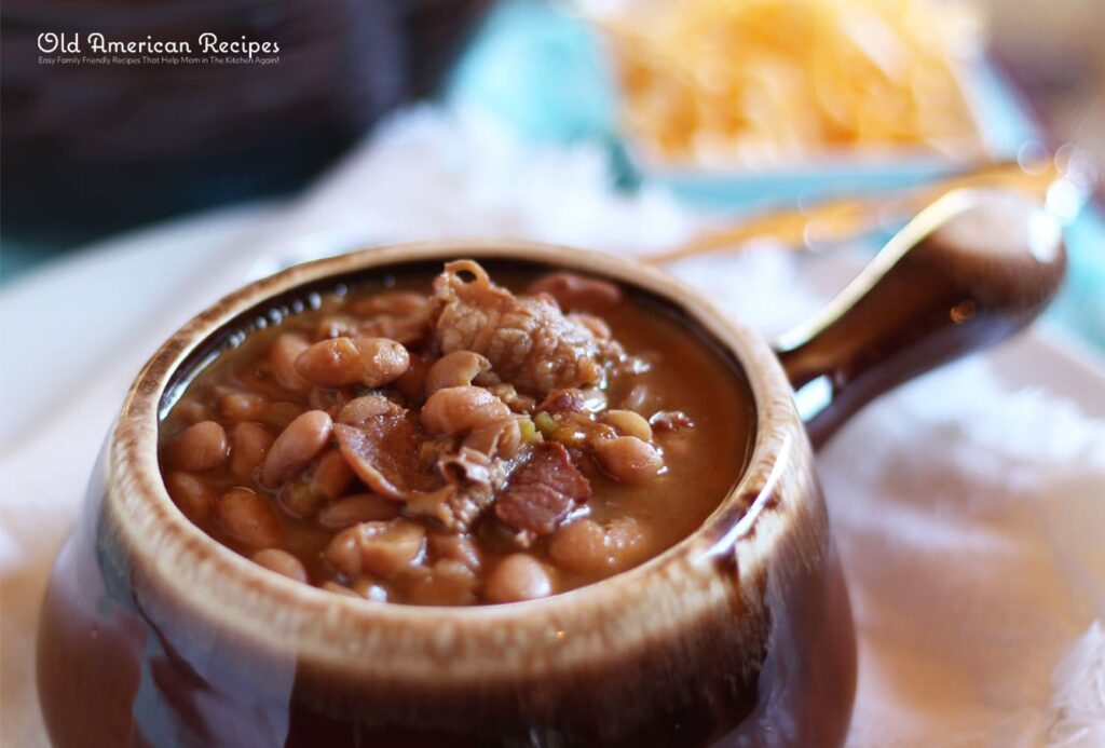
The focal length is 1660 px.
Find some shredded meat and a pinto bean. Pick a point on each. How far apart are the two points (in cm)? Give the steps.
Shredded meat: pixel (513, 332), depth ≈ 25.9 cm
Pinto bean: pixel (354, 362), depth ≈ 25.2 cm
Offset in the image plane ≈ 2.4 cm
Depth offset = 25.9 - 25.2 = 0.7 cm
Total distance = sqrt(offset in the image plane^2 + depth offset^2) = sqrt(2.4^2 + 0.7^2) = 2.5 cm
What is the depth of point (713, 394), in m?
0.266
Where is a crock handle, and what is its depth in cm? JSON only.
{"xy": [926, 302], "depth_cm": 29.4}
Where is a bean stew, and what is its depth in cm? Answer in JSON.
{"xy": [460, 436], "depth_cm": 24.4}
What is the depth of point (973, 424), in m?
0.317
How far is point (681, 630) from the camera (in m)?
0.222
